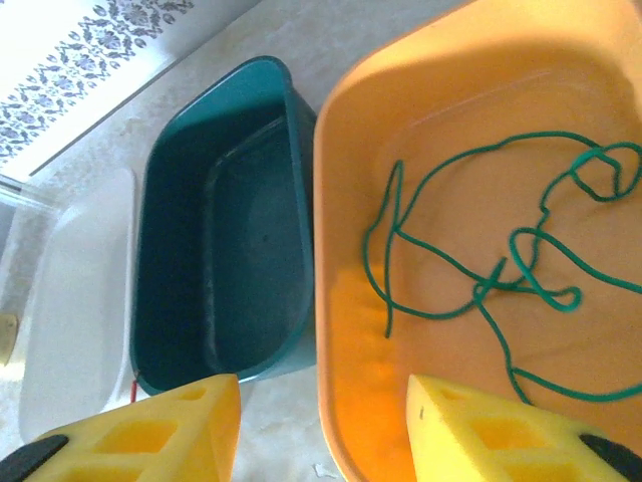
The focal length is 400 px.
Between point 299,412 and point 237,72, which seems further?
point 237,72

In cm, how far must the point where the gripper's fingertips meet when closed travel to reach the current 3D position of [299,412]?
18.6

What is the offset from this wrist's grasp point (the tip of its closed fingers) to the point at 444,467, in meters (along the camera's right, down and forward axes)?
(0.021, 0.004, -0.024)

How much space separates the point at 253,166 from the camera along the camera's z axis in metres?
0.37

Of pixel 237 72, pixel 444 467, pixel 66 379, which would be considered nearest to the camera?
pixel 444 467

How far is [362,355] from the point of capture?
0.693ft

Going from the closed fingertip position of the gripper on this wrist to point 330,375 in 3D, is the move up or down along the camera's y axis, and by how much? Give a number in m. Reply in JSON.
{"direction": "down", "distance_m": 0.027}

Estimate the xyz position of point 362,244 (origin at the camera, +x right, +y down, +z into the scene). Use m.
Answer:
(0.025, 0.000, 0.242)

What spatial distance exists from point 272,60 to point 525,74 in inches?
6.82

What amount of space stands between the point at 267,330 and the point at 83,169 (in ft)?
1.61

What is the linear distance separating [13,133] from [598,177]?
2.720ft

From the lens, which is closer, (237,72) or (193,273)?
(237,72)

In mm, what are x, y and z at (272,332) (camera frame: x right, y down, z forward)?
(-36, 65, 294)

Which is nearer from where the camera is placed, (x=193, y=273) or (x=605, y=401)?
(x=605, y=401)

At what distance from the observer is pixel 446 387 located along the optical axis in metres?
0.08

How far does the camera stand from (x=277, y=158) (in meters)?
0.35

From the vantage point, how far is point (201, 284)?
0.35m

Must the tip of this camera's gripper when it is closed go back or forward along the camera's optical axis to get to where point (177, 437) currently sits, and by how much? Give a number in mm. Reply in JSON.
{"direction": "back", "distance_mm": 30}

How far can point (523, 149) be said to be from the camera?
23.0 centimetres

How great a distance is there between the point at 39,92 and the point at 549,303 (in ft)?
2.37

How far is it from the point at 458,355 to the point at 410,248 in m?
0.07

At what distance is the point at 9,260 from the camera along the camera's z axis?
2.209 ft

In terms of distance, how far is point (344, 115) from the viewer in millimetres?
253

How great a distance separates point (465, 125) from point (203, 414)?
243mm

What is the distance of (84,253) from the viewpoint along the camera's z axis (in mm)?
451

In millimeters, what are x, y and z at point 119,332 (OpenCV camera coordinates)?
(-209, 91, 407)

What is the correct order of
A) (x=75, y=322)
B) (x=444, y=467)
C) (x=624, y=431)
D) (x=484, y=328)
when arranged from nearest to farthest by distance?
(x=444, y=467), (x=624, y=431), (x=484, y=328), (x=75, y=322)
